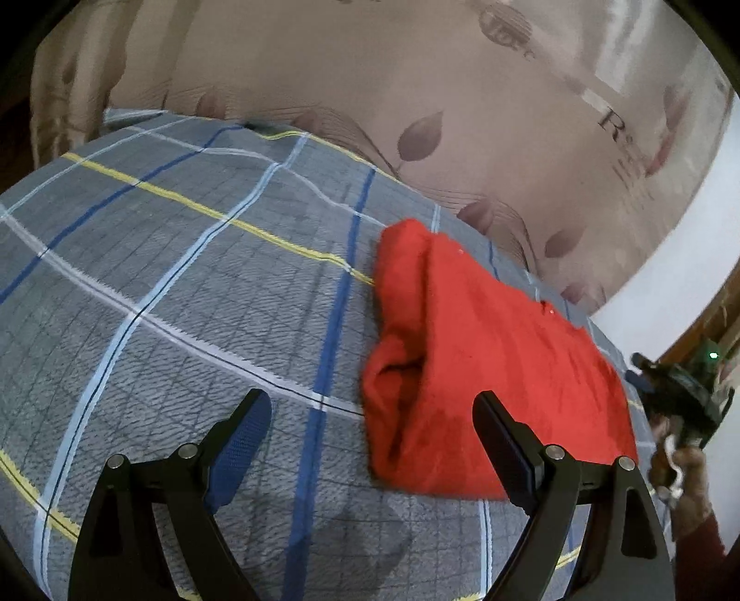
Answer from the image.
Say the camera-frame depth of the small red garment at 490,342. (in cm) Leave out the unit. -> 17.6
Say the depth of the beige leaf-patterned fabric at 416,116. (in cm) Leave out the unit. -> 31.8
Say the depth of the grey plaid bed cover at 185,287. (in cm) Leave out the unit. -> 13.6
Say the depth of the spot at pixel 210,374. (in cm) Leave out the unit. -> 11.5
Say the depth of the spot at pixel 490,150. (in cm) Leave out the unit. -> 33.2
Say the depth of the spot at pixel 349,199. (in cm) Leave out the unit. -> 30.4
